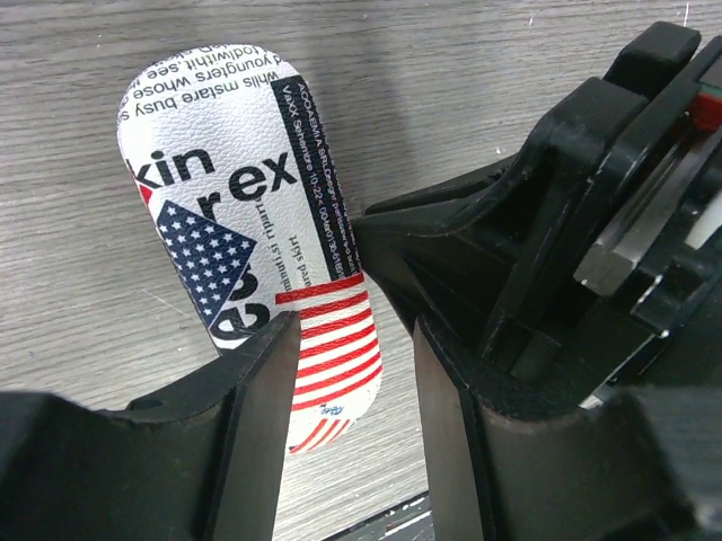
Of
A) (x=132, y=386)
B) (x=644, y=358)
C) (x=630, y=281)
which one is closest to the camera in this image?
(x=630, y=281)

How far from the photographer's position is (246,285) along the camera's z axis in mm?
138

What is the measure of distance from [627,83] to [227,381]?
0.348ft

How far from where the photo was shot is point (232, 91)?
4.79 inches

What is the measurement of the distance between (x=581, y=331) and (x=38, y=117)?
16.0 centimetres

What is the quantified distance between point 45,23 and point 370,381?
16.1 centimetres

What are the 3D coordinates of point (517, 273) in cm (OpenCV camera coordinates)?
(3.3, 0.0, 9.4)

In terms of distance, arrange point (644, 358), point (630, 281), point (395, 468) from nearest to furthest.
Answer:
point (630, 281) → point (644, 358) → point (395, 468)

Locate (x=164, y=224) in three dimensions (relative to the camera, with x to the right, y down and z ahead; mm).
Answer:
(-56, -13, 126)

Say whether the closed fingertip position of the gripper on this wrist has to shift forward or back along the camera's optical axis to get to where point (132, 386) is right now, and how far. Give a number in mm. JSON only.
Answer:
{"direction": "forward", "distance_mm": 27}

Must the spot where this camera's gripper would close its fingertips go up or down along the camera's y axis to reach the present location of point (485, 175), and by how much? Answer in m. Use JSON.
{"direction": "up", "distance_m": 0.047}

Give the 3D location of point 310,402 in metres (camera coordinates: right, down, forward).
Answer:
(-0.019, 0.050, 0.168)

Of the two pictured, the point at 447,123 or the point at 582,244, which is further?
the point at 447,123

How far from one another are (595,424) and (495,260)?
0.238ft

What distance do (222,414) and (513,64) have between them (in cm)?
19.3

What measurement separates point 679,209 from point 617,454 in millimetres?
50

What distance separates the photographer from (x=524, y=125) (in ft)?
0.692

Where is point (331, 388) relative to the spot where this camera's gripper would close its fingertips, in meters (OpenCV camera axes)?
(-0.009, 0.028, 0.021)

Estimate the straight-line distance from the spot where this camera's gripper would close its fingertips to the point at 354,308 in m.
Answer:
0.017

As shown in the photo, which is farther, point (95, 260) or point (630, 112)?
point (95, 260)

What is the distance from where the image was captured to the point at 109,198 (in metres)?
0.149

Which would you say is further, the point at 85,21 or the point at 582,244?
the point at 85,21

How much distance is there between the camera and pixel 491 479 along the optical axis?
0.204ft

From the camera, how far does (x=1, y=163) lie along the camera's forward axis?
0.133 metres

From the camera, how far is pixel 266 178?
5.16 inches

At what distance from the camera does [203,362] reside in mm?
186

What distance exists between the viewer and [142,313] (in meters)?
0.168
